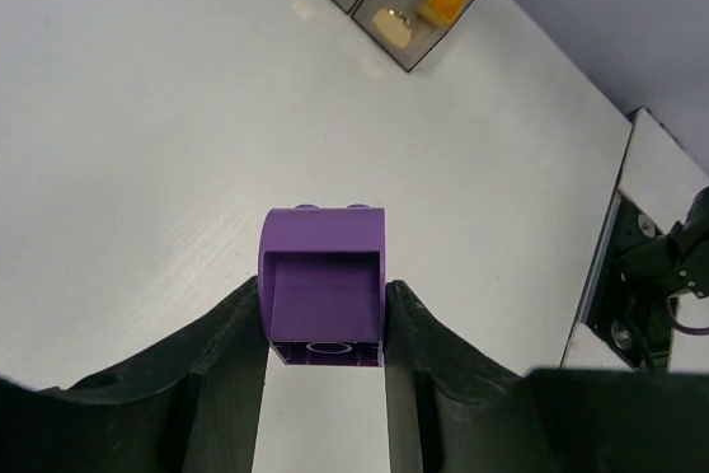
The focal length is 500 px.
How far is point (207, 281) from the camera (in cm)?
31.9
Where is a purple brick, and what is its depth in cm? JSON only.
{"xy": [322, 282], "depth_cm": 12.9}
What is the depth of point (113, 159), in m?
0.318
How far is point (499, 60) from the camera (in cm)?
56.8
